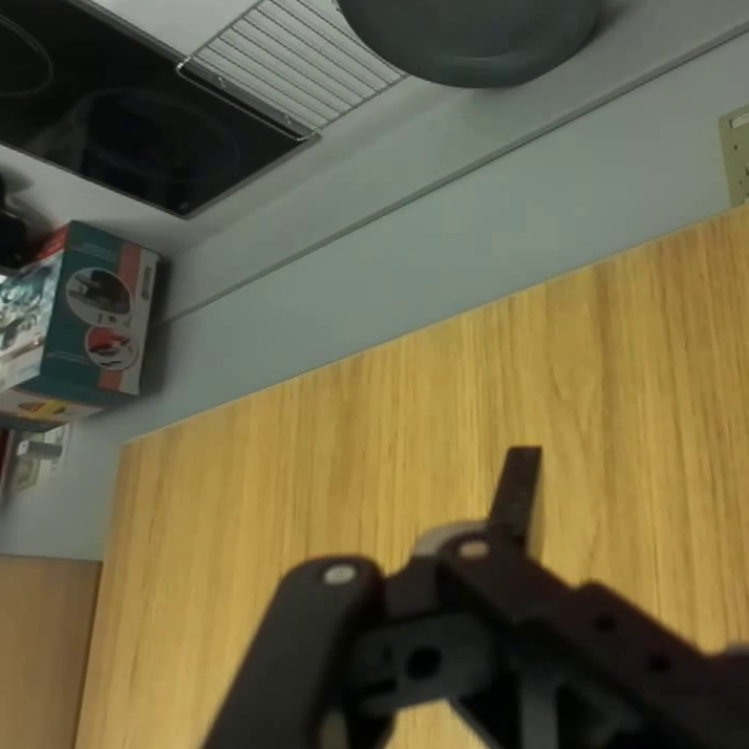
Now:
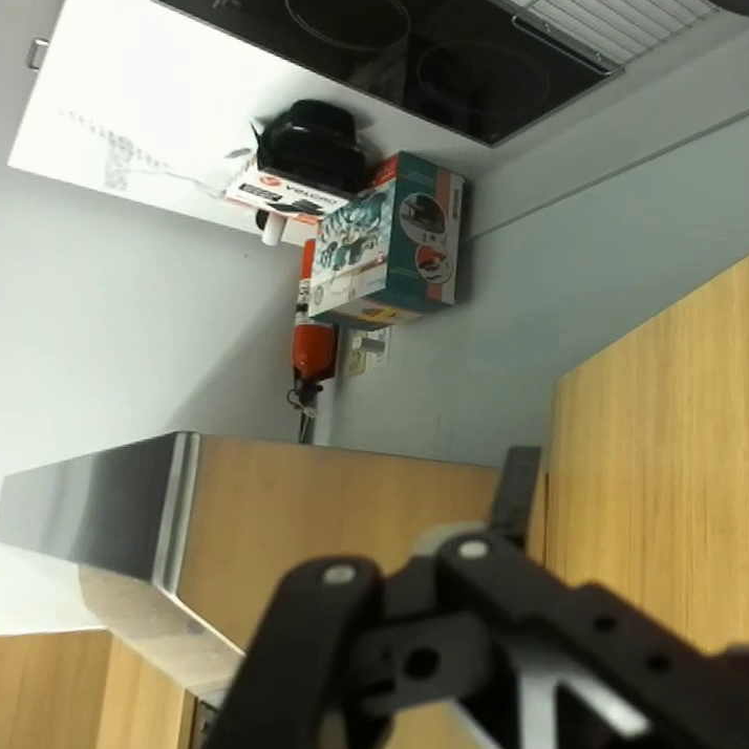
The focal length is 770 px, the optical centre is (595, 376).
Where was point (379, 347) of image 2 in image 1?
[54, 452]
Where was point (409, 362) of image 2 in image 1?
[89, 466]
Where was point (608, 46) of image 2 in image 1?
[297, 109]
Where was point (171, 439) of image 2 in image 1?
out of view
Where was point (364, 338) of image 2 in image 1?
[32, 441]
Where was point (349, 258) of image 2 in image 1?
[2, 343]
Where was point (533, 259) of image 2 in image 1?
[231, 340]
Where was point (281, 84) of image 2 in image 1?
out of view
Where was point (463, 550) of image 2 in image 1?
on the gripper
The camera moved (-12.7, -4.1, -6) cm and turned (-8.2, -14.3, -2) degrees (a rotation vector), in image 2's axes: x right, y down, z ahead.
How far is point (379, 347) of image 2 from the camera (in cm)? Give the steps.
Match in image 1: (54, 452)
Lens distortion: small
Corrected for the turn = (54, 452) rotated by (8.2, 14.3, 2) degrees = (303, 325)
Parallax in x = 303 - 379 = -76 px
Pixels from centre = 303 - 595 = -292 px
Depth = (focal length * move right - pixels from centre * move ahead) / parallax = (770 * (-12.7) - (-292) * (-6)) / (-76) = (-9779 - 1752) / (-76) = -11531 / (-76) = 151.7 cm
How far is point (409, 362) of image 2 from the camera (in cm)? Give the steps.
Match in image 1: (89, 466)
Lens distortion: small
Corrected for the turn = (89, 466) rotated by (8.2, 14.3, 2) degrees = (331, 338)
Parallax in x = 331 - 409 = -78 px
Pixels from centre = 331 - 595 = -264 px
Depth = (focal length * move right - pixels from centre * move ahead) / parallax = (770 * (-12.7) - (-264) * (-6)) / (-78) = (-9779 - 1584) / (-78) = -11363 / (-78) = 145.7 cm
